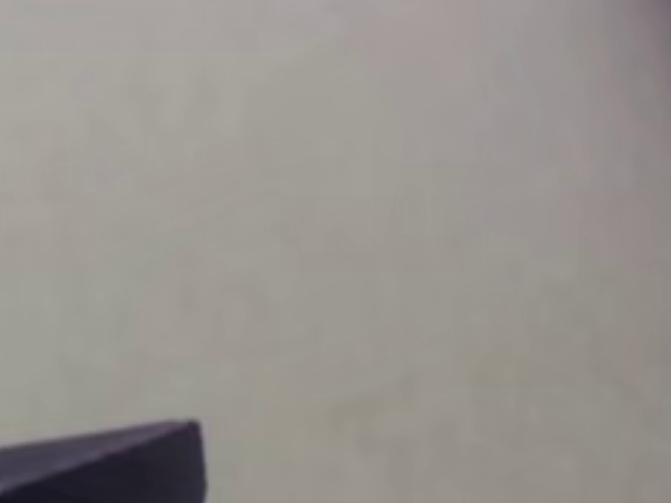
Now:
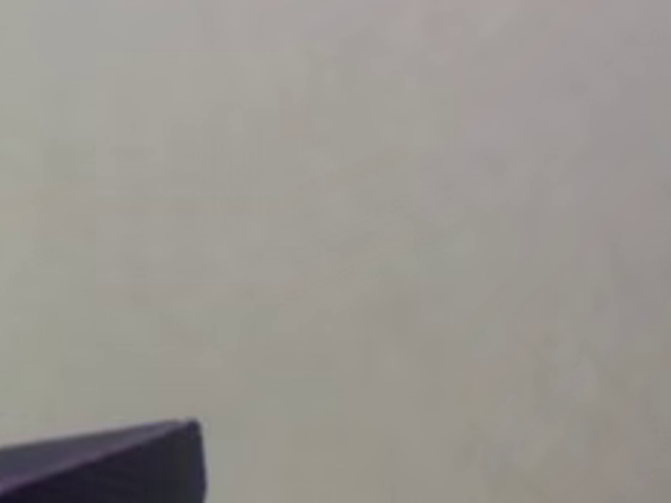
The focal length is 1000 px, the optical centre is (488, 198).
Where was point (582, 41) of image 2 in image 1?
[549, 94]
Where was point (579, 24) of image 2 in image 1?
[546, 75]
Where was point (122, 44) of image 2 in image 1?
[47, 124]
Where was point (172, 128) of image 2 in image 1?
[103, 217]
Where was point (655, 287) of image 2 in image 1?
[635, 367]
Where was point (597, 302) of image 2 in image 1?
[572, 387]
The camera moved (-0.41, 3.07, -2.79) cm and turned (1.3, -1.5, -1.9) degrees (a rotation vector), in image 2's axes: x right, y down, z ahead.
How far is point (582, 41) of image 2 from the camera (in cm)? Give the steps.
Same point in image 1: (549, 94)
Lens distortion: small
Corrected for the turn = (549, 94) rotated by (-1.3, 1.5, 1.9) degrees = (578, 119)
Disparity in y = 119 - 41 = 78 px
Pixels from centre = 119 - 198 = -79 px
Depth = (focal length · move down - pixels from centre · move ahead) / disparity = (1000 · 3.07 - (-79) · (-2.79)) / 78 = (3070 - 220.41) / 78 = 2849.59 / 78 = 36.5 cm
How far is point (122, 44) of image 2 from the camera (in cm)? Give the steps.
Same point in image 1: (47, 124)
Lens distortion: too large to triangulate
Depth ≈ 31.1 cm
